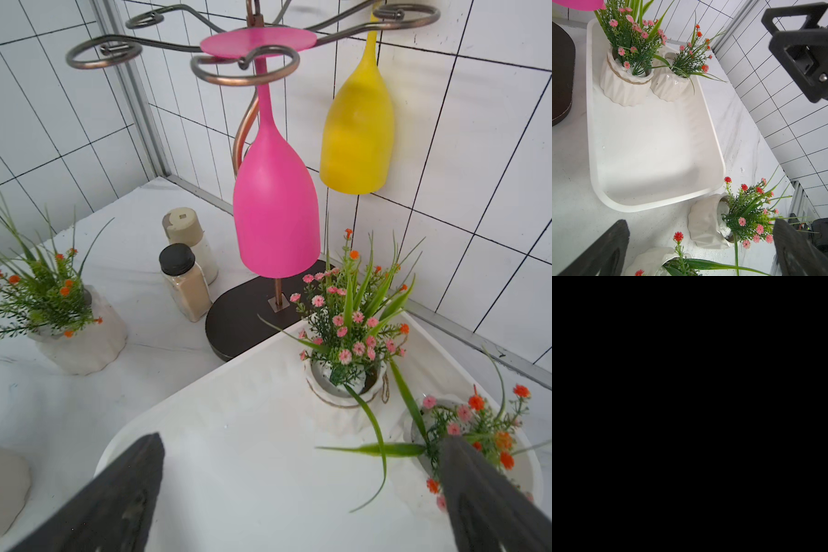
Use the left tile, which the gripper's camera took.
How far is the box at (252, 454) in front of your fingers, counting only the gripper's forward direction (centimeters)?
16.2 centimeters ahead.
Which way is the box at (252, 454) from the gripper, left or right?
Left, judging by the image.
